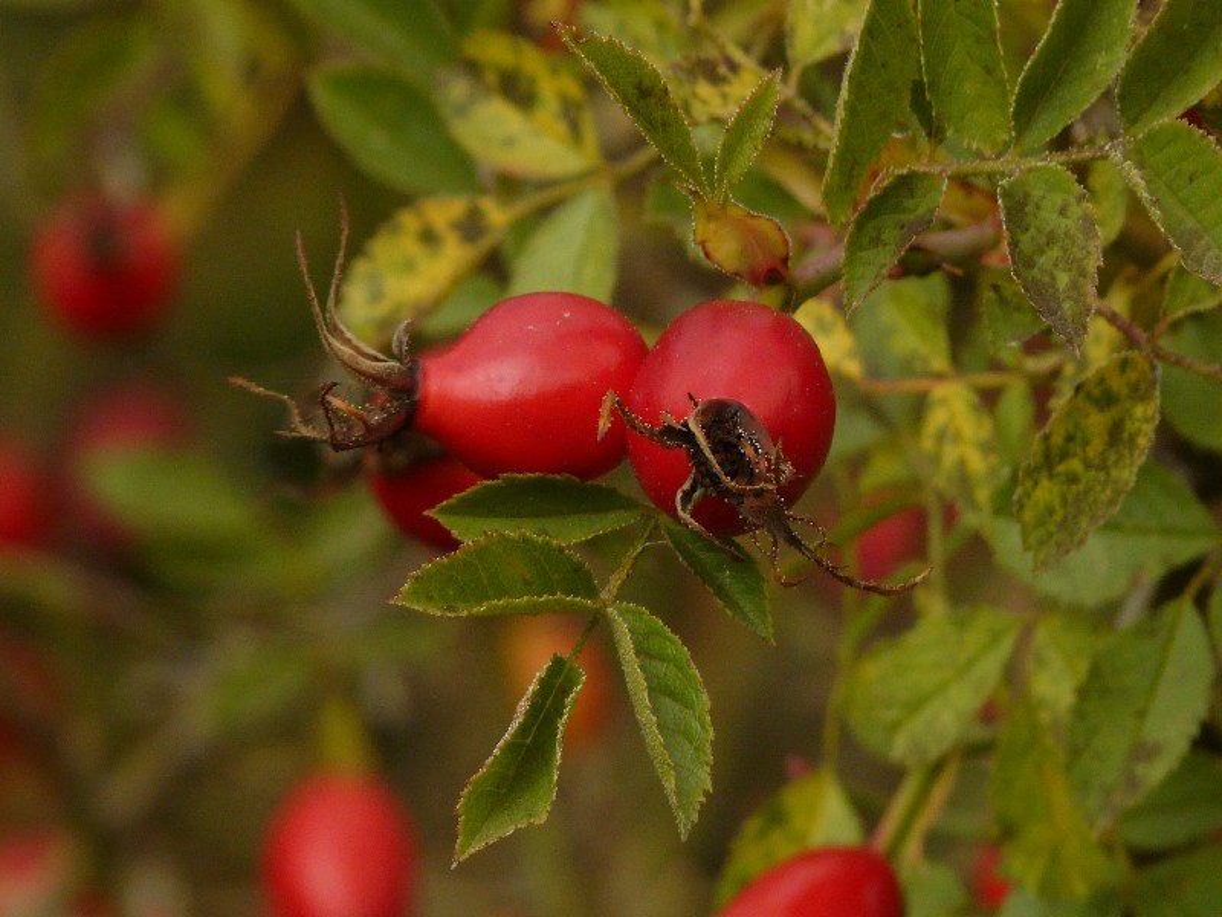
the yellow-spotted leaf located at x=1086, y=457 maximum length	0.02 meters
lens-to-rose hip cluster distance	0.17 meters
